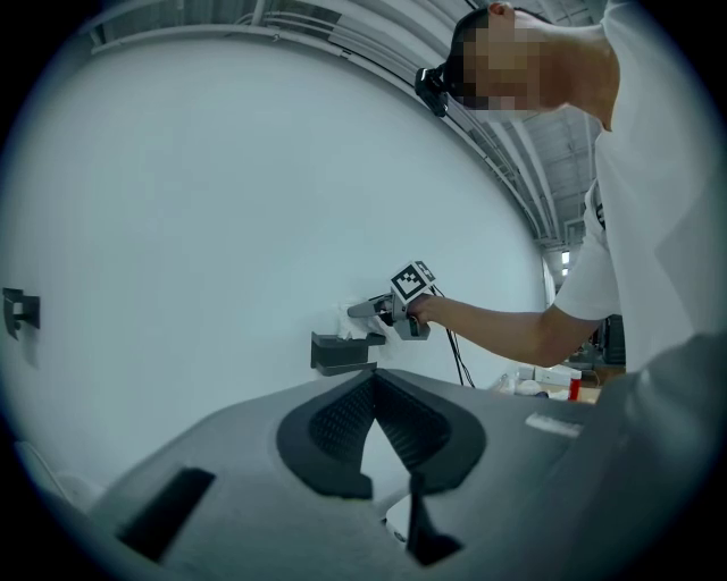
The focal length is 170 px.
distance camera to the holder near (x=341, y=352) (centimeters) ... 40.2
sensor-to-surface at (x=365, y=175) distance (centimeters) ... 54.3
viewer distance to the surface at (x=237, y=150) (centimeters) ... 33.7
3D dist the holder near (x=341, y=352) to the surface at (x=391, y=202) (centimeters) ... 53.6
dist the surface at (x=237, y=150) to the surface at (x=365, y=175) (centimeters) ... 41.5
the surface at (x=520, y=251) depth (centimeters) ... 158.3
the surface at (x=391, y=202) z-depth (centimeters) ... 59.2
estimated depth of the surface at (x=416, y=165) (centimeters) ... 70.2
